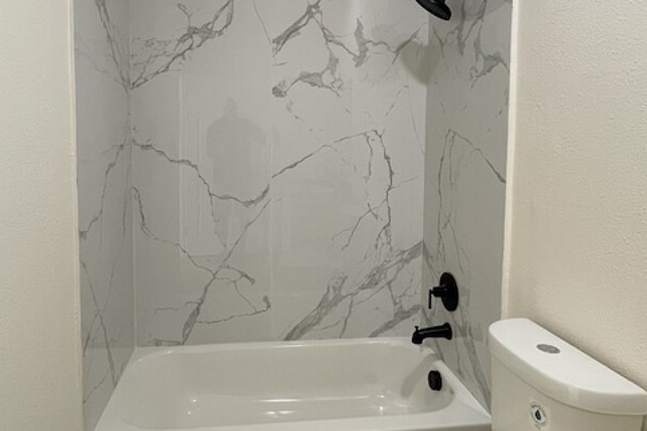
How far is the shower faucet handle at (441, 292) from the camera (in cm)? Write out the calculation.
Edges: (448, 271), (448, 312)
Physical size ≈ 16.4 cm
Apparent size = 312 − 271 = 41 px
Focal length ≈ 510 px
Depth = focal length × physical size / apparent size = 510 × 16.4 / 41 = 204.0 cm
